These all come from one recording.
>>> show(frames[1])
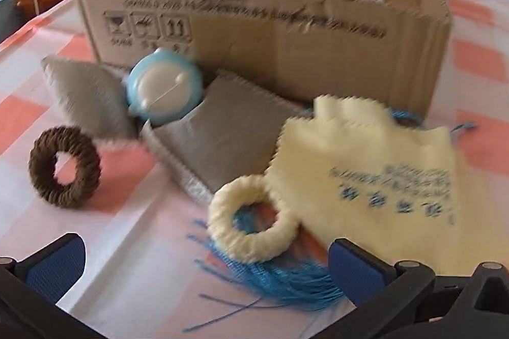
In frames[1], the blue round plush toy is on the left.
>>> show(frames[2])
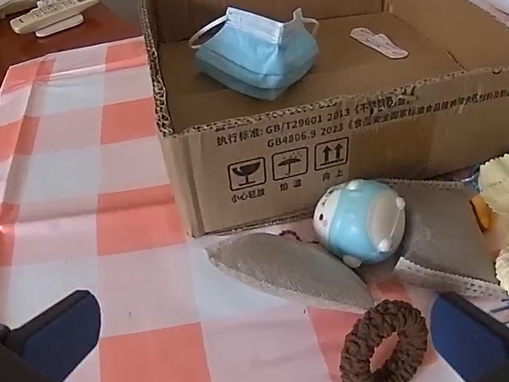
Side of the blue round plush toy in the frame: right.
